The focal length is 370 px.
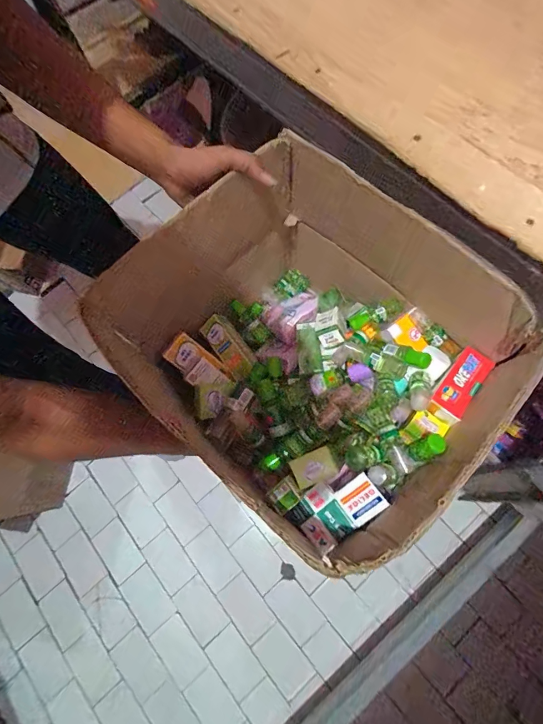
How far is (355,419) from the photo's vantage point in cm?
40.2

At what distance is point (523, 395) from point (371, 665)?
92.6 centimetres

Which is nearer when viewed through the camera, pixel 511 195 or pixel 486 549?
pixel 511 195

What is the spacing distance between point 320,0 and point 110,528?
120.9 cm

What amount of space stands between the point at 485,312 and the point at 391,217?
0.441 ft

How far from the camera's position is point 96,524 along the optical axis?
1053 mm

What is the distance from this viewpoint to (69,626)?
0.99 m

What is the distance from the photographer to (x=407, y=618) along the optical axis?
0.91 metres

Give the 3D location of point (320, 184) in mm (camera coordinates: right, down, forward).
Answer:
(55, -201, 416)

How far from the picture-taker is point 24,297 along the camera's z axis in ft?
2.11

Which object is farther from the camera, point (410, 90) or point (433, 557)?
point (433, 557)

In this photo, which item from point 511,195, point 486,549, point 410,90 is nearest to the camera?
point 511,195

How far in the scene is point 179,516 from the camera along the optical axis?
1032 millimetres

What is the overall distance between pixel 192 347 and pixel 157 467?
0.67 metres

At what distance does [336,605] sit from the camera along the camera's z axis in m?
0.94

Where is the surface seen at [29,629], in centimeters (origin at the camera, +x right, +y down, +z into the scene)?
(-66.1, 73.0, 100.2)

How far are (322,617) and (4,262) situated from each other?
1.05 meters

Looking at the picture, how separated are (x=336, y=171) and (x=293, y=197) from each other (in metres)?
0.10

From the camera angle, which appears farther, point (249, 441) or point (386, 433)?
point (249, 441)

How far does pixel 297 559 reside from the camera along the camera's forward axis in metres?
0.99

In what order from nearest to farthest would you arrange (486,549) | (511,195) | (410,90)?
(511,195), (410,90), (486,549)

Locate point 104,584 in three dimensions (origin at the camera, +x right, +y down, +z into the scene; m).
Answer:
(-0.457, 0.609, 1.003)

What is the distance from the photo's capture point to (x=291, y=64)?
16.02 inches
